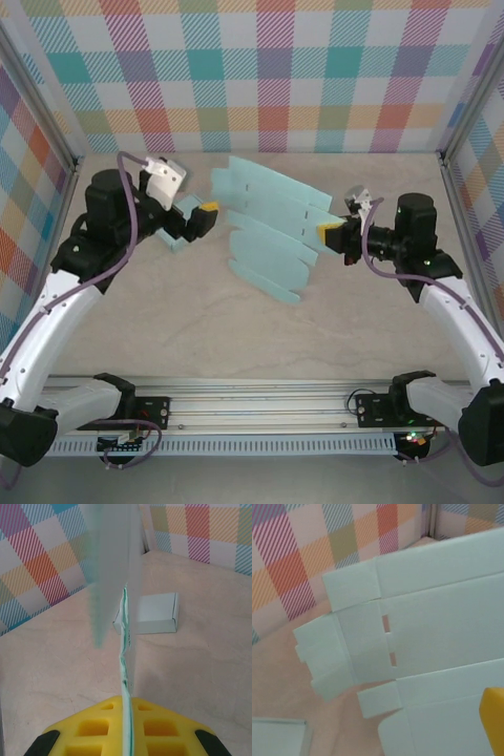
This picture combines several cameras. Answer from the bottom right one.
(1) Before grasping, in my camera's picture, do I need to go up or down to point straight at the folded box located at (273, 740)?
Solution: The answer is down.
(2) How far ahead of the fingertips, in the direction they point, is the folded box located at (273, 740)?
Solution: 190 mm.
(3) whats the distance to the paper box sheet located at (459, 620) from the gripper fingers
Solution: 162 mm in a straight line.
